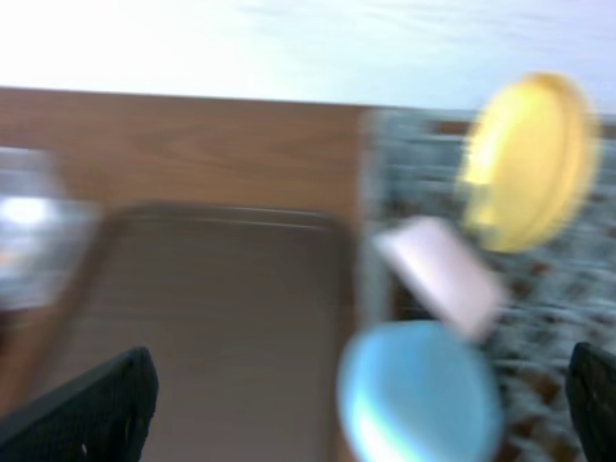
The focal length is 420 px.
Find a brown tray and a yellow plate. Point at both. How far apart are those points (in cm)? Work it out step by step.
Brown tray: at (216, 289), depth ~ 45.1 cm
Yellow plate: at (531, 155), depth ~ 41.1 cm
Difference in the image plane ~ 35.4 cm
Depth difference = 45.1 - 41.1 = 4.0 cm
Total distance = sqrt(difference in the image plane**2 + depth difference**2) = sqrt(35.4**2 + 4.0**2) = 35.6 cm
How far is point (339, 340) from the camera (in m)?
0.424
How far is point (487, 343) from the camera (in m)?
0.415
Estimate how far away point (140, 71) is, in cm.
60.1
